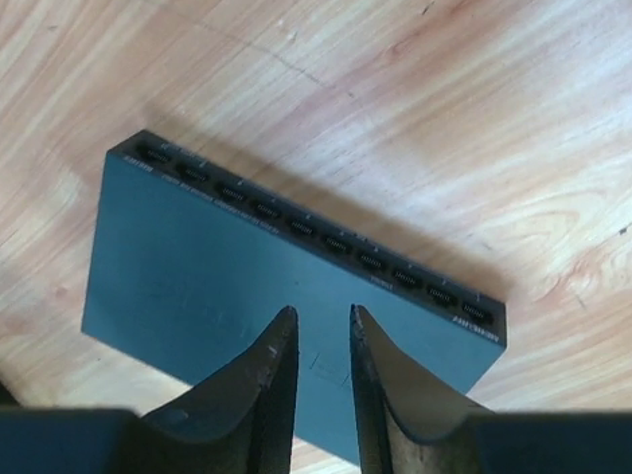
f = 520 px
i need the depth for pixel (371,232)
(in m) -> 0.202 metres
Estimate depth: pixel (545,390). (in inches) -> 8.5 inches
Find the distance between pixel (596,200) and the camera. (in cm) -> 17.1 centimetres
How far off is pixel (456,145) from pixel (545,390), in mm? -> 116 millimetres
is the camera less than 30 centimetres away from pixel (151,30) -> yes
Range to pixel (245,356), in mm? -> 104 millimetres
